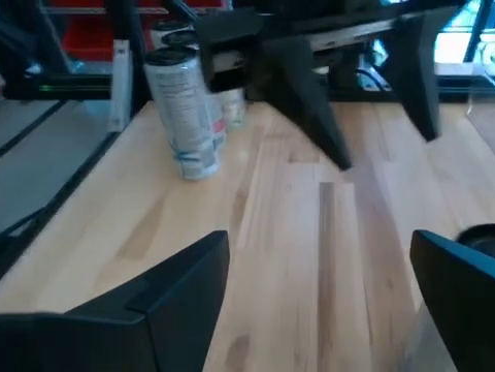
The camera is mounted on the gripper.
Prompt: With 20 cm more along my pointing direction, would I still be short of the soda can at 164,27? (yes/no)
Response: Yes.

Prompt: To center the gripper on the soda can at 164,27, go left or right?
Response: left

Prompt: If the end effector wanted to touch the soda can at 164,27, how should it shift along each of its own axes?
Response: Left by 18.0 cm, then up by 9.8 cm, then forward by 38.4 cm.

